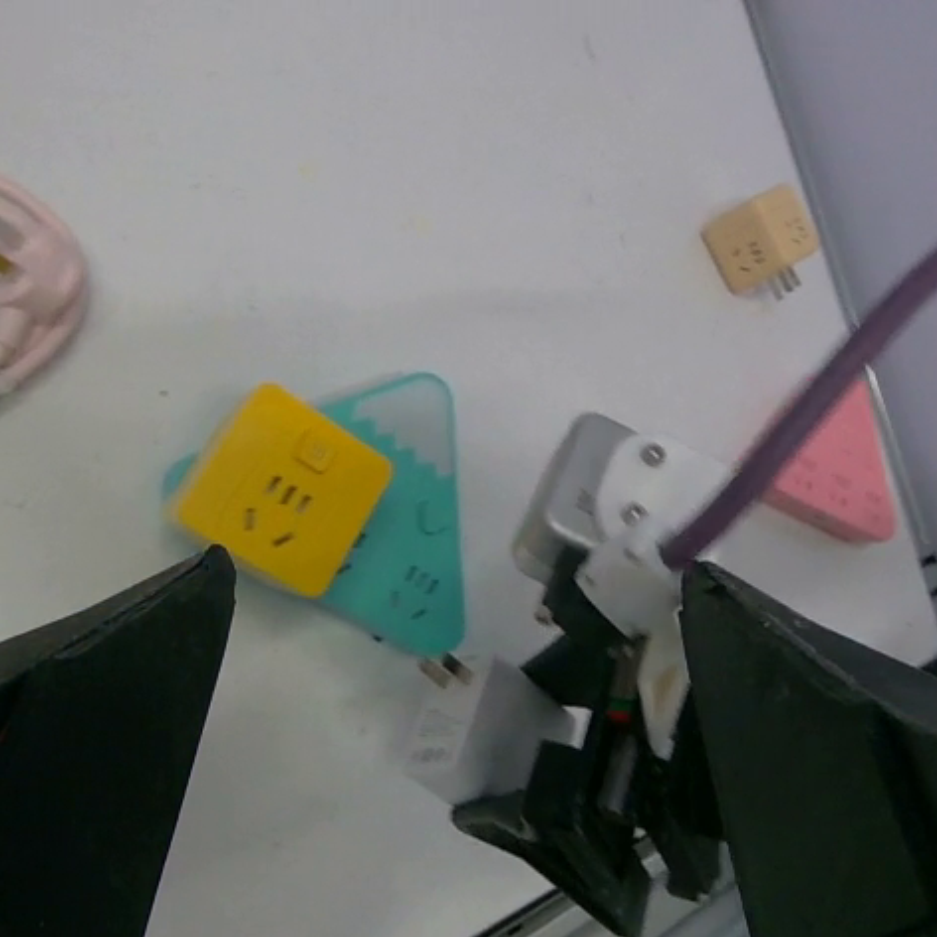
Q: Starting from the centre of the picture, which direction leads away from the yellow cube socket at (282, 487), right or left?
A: right
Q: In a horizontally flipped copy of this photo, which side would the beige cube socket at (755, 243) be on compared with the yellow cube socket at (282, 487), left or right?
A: left
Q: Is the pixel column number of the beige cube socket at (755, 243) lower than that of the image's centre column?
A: no
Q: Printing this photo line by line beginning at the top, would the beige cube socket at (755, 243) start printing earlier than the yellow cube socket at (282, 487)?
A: yes
